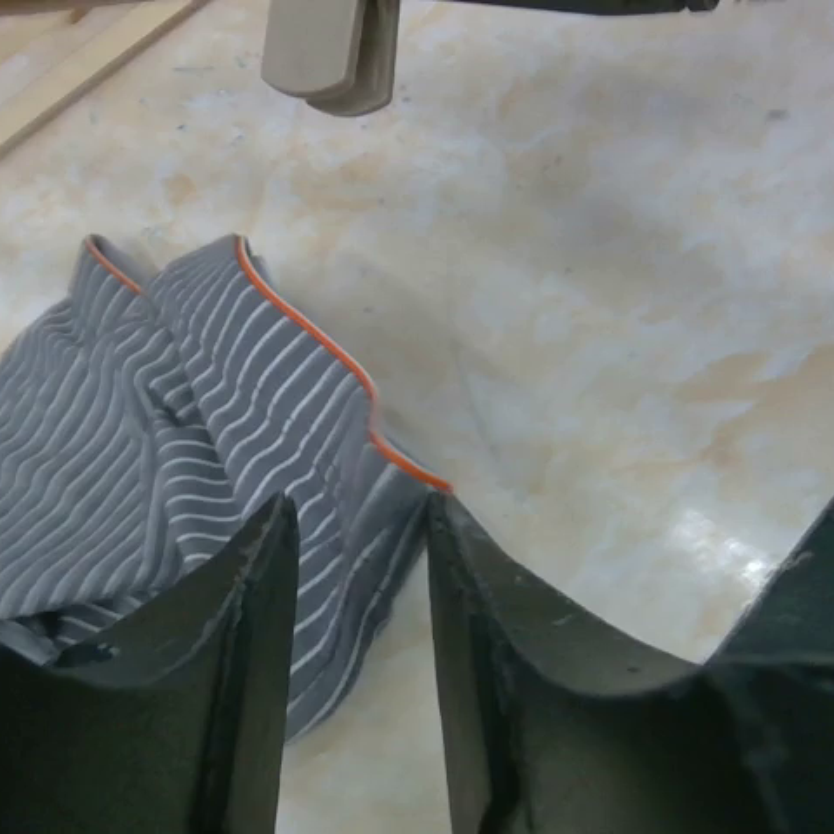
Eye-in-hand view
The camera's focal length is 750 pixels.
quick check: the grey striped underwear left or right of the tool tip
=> Left.
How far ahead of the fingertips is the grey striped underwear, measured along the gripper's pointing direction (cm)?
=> 7.3 cm.
